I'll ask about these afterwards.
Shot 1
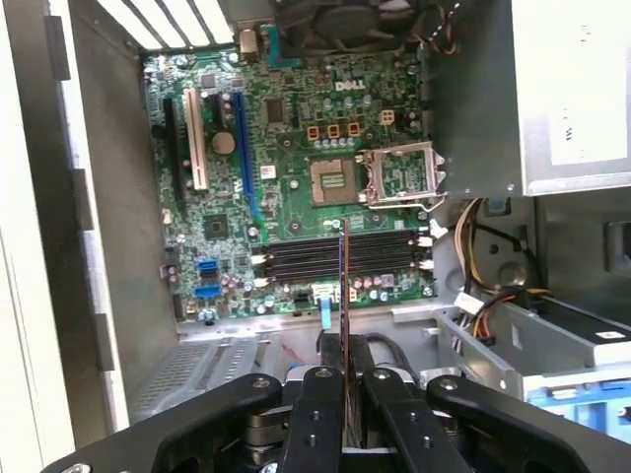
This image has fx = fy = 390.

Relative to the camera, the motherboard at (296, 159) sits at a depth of 0.354 meters.
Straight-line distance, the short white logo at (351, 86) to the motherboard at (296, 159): 0.082 meters.
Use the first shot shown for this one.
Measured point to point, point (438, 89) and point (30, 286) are 0.417 meters apart.
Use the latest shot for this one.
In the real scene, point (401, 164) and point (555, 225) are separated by 0.148 meters, point to point.
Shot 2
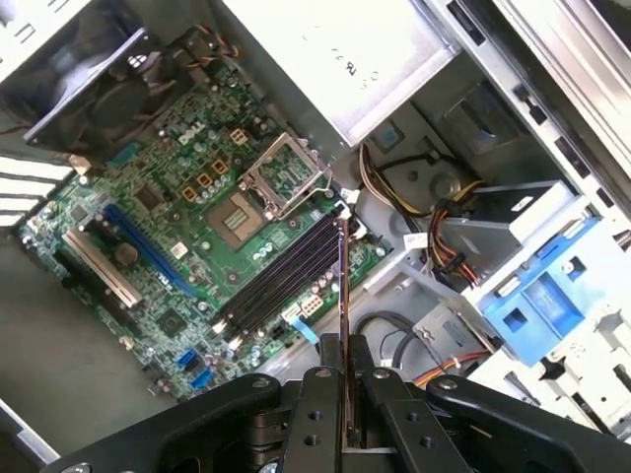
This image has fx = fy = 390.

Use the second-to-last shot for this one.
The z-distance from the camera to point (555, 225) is 0.346 meters.
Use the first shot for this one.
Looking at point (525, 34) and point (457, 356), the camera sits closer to point (525, 34).
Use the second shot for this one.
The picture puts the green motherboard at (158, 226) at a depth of 0.356 meters.
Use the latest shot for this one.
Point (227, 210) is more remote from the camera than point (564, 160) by 0.143 meters.
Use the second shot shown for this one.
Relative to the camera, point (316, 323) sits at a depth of 0.380 meters.
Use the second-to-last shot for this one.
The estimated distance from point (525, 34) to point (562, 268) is 0.213 meters.
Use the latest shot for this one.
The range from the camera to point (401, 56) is 0.211 meters.
